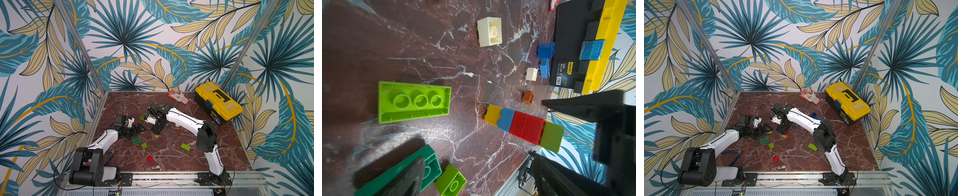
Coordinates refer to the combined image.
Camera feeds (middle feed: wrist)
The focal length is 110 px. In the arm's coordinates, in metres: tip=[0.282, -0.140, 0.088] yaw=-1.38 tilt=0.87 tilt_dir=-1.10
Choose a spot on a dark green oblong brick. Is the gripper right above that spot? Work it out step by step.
Dark green oblong brick: at (430, 161)
Going straight down, the gripper lands at: (436, 129)
Offset right in the picture ≈ -0.019 m
Offset up in the picture ≈ -0.021 m
Picture right, in the arm's axes = (cos(yaw), sin(yaw)) = (cos(-1.38), sin(-1.38)) = (0.190, -0.982)
Picture up, in the arm's axes = (-sin(yaw), cos(yaw)) = (0.982, 0.190)
Move = offset right × picture right + offset up × picture up = -0.019 × (0.190, -0.982) + (-0.021) × (0.982, 0.190) = (-0.024, 0.015) m
Target = tip + move = (0.282, -0.140) + (-0.024, 0.015) = (0.258, -0.125) m
Distance to move = √((-0.024)² + 0.015²) = 0.028 m
Lined up (within 0.02 m)? 0.028 ≥ 0.02, so no
